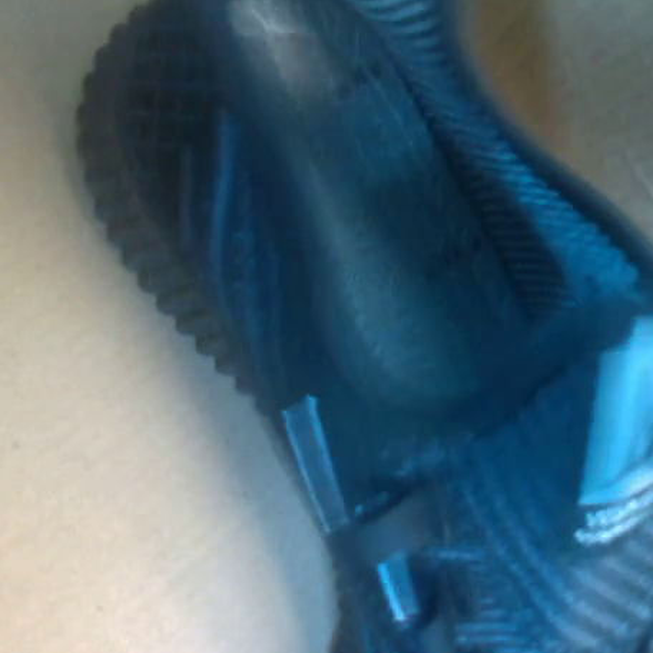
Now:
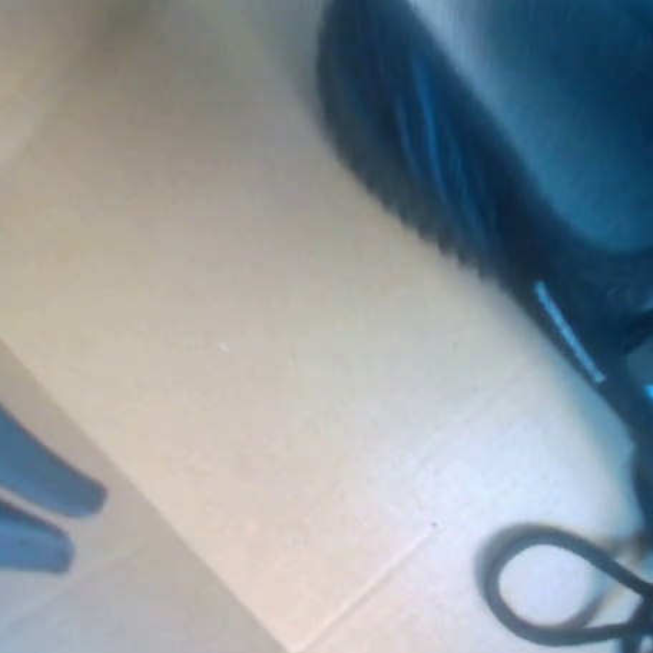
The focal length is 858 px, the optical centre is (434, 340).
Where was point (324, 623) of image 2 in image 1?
out of view
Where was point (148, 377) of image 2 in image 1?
out of view
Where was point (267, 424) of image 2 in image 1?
out of view
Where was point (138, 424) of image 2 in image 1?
out of view
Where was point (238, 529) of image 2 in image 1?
out of view
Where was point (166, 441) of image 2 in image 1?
out of view
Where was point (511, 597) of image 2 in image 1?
out of view
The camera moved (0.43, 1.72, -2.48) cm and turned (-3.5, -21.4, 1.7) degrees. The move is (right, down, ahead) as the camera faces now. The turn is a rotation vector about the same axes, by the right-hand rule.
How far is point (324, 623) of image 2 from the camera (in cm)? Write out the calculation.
Match in image 1: out of view, so can't triangulate
Depth by eye ≈ 20.9 cm
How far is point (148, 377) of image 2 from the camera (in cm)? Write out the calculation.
Match in image 1: out of view, so can't triangulate
Depth by eye ≈ 21.0 cm
